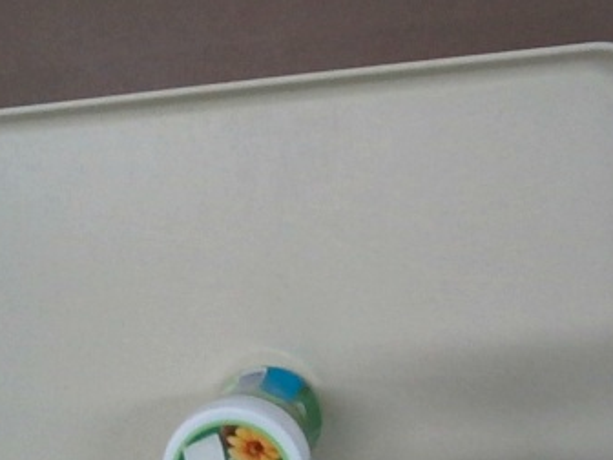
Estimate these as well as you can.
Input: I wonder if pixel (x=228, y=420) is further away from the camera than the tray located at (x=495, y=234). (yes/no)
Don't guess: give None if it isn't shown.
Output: no
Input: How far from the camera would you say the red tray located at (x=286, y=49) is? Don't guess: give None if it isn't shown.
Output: None
